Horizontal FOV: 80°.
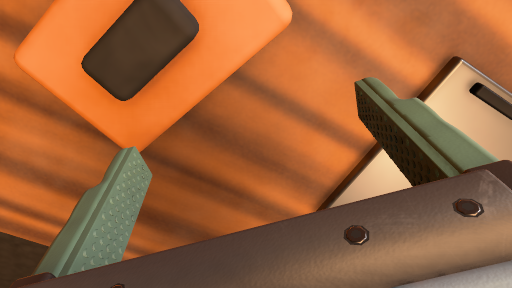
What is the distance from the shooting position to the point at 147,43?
0.14 metres

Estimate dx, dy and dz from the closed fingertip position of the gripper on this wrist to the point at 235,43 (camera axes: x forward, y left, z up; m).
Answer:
(0.013, 0.006, 0.048)

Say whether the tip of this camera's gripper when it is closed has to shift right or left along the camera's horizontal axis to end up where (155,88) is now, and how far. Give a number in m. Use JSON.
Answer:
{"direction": "left", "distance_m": 0.054}

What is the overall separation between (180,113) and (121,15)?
0.211 ft

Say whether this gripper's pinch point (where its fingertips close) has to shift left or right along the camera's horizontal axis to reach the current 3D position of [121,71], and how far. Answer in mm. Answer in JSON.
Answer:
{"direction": "left", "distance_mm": 63}

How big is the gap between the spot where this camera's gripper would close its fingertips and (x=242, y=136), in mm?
78

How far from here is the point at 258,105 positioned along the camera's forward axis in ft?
0.71

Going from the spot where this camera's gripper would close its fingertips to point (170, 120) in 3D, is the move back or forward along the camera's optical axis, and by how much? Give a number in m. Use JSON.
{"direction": "forward", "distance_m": 0.038}

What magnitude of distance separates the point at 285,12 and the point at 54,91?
0.14m

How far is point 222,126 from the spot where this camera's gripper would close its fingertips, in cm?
7.6

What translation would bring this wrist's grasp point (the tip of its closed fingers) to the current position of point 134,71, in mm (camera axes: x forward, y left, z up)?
(0, 56, 30)

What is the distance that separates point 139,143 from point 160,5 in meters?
0.09

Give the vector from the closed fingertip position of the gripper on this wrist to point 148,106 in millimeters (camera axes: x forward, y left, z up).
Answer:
(31, 60, 16)

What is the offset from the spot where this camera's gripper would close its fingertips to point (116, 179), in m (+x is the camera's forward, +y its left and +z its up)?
(-0.024, 0.055, -0.021)

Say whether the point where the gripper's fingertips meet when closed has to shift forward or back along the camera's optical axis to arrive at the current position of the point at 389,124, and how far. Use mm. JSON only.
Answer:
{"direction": "back", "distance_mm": 41}

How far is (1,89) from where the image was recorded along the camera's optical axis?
20.8 centimetres

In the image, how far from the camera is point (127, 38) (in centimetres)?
14.4

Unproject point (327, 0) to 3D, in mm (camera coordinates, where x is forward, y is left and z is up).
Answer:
(182, -43, 86)

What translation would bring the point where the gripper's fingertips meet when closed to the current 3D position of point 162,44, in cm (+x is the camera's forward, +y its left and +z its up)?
(-0.7, 4.0, 4.1)

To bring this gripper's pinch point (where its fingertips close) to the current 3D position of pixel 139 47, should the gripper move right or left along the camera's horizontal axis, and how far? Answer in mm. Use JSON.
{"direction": "left", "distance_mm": 51}
